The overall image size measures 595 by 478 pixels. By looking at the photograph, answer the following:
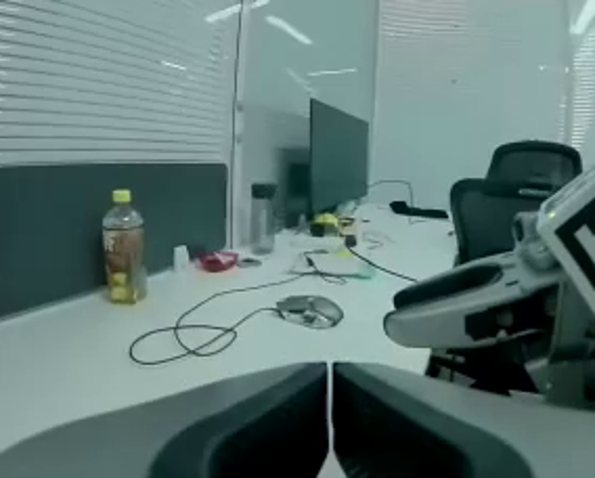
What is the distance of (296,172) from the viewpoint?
1187 millimetres

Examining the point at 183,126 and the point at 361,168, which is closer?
the point at 183,126

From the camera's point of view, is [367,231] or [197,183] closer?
[197,183]

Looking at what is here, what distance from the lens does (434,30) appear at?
1543mm

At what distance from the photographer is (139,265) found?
559mm

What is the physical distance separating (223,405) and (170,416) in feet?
0.044

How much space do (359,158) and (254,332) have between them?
42.42 inches

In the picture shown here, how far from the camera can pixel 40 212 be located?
460 millimetres

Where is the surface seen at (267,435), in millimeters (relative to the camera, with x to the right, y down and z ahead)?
(-8, 50, 76)

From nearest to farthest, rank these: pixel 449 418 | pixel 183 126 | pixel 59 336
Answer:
1. pixel 449 418
2. pixel 59 336
3. pixel 183 126

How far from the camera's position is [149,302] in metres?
0.577

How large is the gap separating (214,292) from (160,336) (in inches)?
7.33

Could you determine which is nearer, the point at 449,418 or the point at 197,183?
the point at 449,418

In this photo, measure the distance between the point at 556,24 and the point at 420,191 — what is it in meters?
1.324

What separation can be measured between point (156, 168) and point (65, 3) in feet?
1.231

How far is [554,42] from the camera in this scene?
1257mm

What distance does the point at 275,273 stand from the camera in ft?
2.516

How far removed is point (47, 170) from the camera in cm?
45.5

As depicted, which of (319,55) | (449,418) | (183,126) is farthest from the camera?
(319,55)

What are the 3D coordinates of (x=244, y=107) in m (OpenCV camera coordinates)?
(-0.163, -0.385, 0.882)

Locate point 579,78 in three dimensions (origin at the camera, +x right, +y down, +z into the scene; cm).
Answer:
(158.9, -87.2, 124.6)

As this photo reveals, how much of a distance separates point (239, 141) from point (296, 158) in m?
0.325

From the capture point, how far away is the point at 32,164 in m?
0.457
